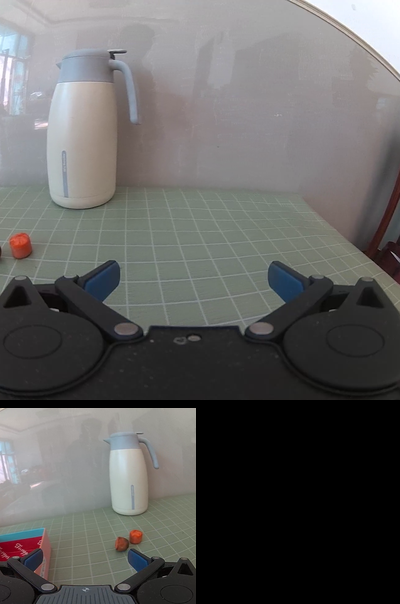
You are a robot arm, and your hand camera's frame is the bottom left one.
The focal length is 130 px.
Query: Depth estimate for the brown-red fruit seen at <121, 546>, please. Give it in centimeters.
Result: Roughly 25.3cm from the viewpoint.
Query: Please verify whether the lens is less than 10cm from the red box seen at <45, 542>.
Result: No
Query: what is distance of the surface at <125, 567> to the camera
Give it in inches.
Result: It's roughly 8.8in from the lens.
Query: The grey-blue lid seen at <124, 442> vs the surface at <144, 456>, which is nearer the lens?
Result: The grey-blue lid seen at <124, 442> is nearer the lens.
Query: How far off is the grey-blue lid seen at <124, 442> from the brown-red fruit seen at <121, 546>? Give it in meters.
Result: Roughly 0.291m.
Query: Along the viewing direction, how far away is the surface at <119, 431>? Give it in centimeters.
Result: 44.2cm.
